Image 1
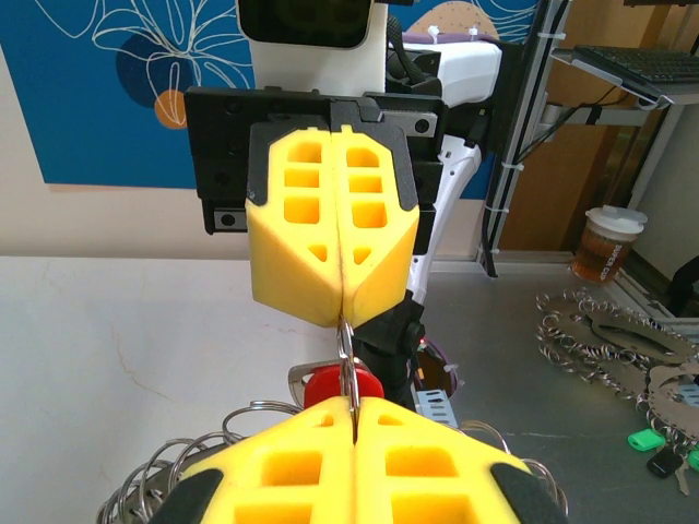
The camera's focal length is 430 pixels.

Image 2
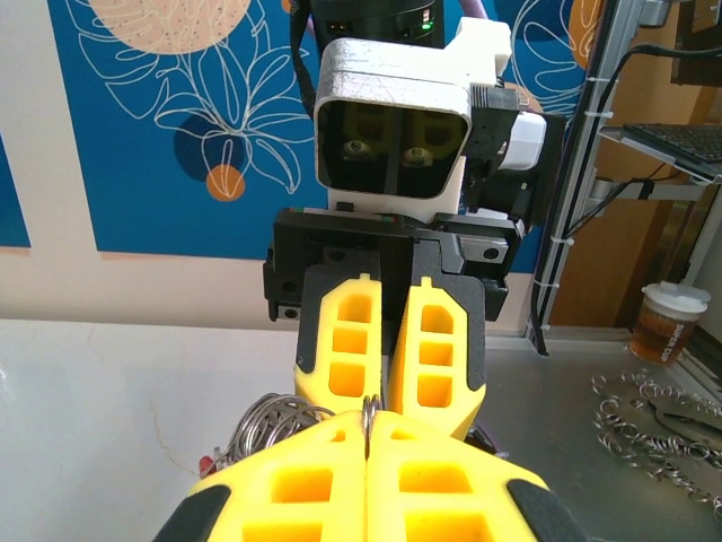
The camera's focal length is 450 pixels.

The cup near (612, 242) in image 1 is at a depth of 76.8cm.
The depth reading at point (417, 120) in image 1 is 17.6cm.
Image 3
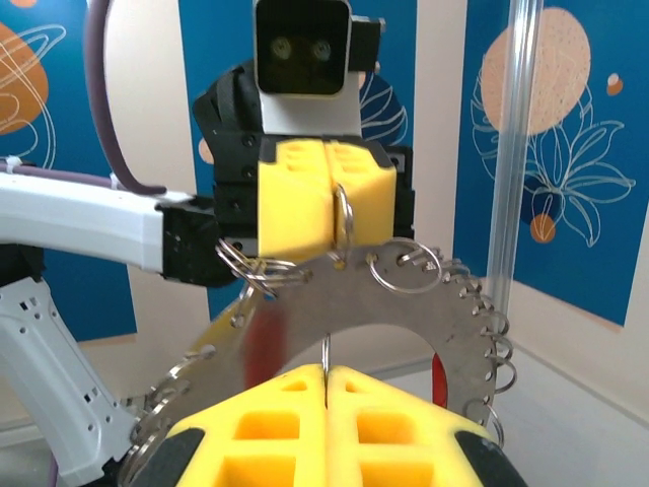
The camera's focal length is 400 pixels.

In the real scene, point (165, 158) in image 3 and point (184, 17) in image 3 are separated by 21.5cm, point to point.
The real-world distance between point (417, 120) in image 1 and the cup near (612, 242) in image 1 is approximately 74.1cm.
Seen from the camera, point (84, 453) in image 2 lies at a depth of 54.0cm.
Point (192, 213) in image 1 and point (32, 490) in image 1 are 46.6cm apart.
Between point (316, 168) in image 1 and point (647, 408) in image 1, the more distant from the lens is point (647, 408) in image 1.
